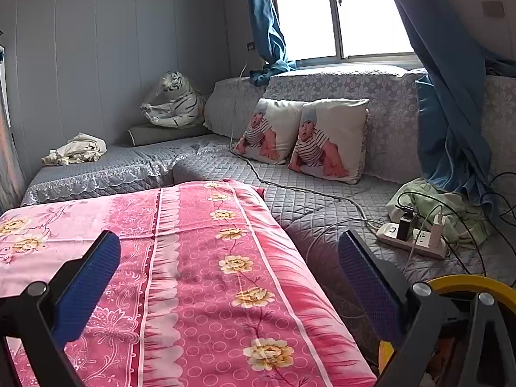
I'm wondering whether the plush tiger is less wide than 100 cm.
1: No
2: Yes
2
Which is closest to the camera between the power strip and the plush tiger?
1: the plush tiger
2: the power strip
2
What is the distance between the camera and the green cloth at x=456, y=233?
1: 90.1 cm
2: 25.3 cm
3: 47.7 cm
4: 170.2 cm
3
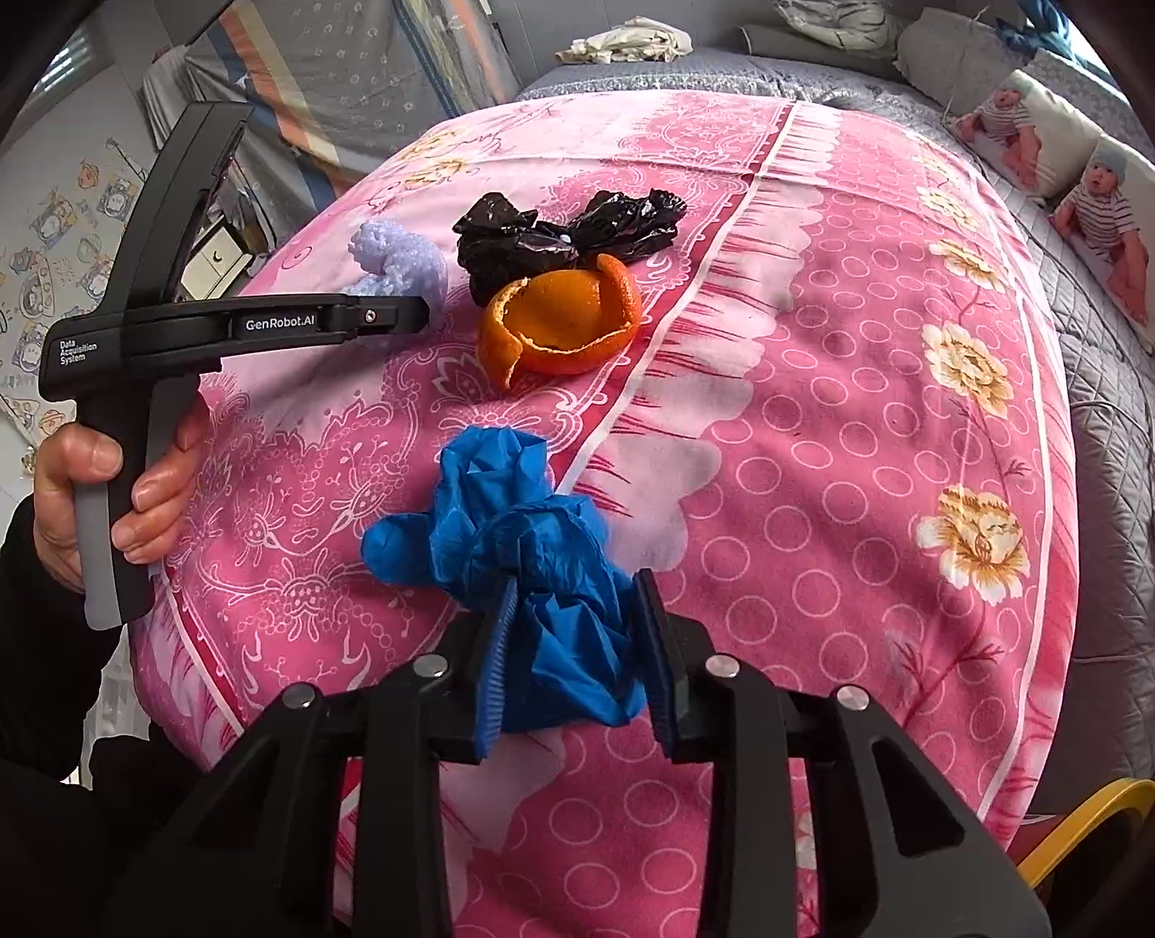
Which is closest to the camera between the orange peel and the pink cloth?
1: the pink cloth
2: the orange peel
1
